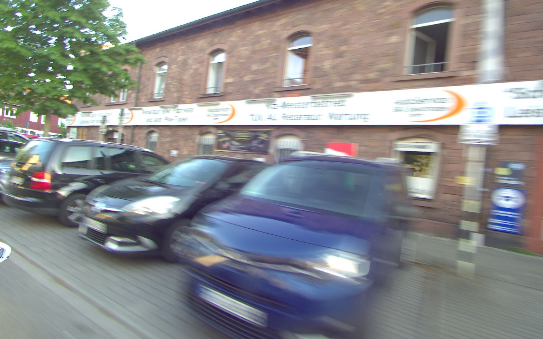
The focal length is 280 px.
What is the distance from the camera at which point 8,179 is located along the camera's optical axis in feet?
16.7

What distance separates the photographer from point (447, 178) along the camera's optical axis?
7.60m

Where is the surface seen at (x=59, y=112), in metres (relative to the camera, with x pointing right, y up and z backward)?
(-6.43, 1.88, -8.42)

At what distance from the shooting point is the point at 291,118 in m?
10.3

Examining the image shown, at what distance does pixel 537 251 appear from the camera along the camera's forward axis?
21.3 feet

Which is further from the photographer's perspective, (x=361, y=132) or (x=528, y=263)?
(x=361, y=132)

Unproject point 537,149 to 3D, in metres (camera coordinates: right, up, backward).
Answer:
(6.25, 0.62, -6.59)

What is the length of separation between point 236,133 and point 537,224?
32.6ft

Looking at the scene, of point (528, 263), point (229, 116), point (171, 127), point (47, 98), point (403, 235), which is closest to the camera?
point (403, 235)

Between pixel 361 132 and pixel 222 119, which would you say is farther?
pixel 222 119

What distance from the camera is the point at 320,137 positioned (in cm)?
977

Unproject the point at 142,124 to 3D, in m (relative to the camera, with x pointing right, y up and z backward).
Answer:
(-7.36, 2.85, -15.79)

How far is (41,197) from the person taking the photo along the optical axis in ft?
15.9

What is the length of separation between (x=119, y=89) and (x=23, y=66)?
2.71 metres

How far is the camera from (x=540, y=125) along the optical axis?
6471mm

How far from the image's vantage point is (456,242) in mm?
7166

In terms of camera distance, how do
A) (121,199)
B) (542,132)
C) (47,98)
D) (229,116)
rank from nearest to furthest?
(121,199) < (542,132) < (47,98) < (229,116)

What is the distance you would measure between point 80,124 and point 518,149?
2444 cm

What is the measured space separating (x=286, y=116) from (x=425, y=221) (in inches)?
223

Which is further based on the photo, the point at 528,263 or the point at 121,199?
the point at 528,263

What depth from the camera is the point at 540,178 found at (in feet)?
21.5

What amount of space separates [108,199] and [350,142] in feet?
23.9

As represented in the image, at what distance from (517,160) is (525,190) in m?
0.70
